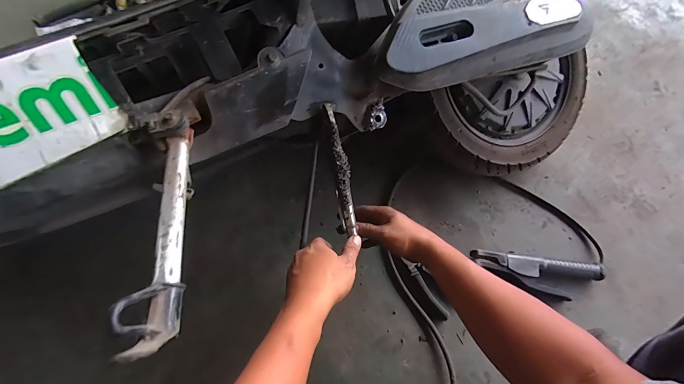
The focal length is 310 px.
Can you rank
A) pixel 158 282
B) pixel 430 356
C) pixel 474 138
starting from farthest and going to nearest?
pixel 474 138
pixel 430 356
pixel 158 282

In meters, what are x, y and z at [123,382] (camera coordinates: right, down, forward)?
(-0.398, 0.347, 0.562)

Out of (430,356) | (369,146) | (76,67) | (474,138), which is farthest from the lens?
(369,146)

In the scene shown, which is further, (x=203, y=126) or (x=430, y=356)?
(x=430, y=356)

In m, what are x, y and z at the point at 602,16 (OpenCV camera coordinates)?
(0.870, -0.588, 1.034)

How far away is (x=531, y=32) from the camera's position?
19.17 inches

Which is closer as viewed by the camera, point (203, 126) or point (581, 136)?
point (203, 126)

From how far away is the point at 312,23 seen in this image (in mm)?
462

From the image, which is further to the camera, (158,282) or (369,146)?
(369,146)

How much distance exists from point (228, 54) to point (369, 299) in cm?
50.8

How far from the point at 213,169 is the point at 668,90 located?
122.9 cm

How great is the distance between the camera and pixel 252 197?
0.71 m

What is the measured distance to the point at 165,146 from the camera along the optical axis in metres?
0.37

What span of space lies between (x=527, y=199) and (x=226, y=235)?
69.2 centimetres

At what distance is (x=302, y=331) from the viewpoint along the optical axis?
284 mm

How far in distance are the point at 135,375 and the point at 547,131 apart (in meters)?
0.97

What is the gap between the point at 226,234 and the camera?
0.68m

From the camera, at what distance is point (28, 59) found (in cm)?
31.1

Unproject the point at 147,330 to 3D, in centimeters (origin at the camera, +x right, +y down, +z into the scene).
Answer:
(-16.2, 11.5, 25.8)

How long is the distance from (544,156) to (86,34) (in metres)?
0.82

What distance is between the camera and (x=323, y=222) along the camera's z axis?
0.70 m

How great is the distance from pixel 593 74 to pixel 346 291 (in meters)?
1.02

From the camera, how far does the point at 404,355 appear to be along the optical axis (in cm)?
59.0
